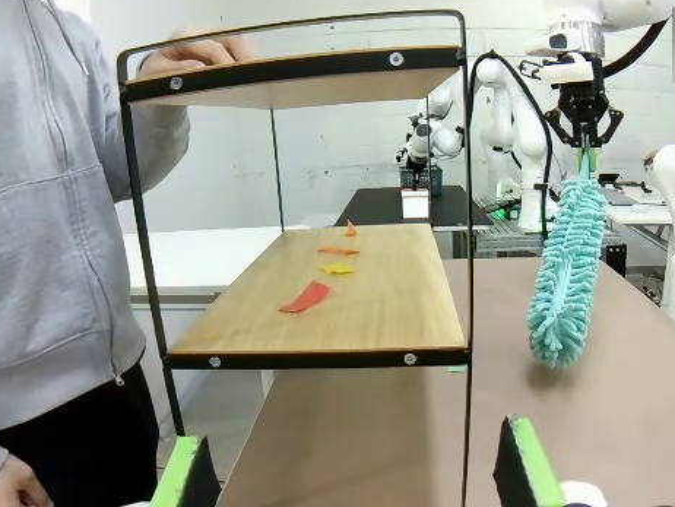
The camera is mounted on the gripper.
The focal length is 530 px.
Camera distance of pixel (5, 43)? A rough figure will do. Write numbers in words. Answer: Four hundred fifty-two millimetres.
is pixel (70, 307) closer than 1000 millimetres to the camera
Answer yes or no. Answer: Yes.
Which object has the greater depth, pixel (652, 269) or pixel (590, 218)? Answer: Pixel (652, 269).
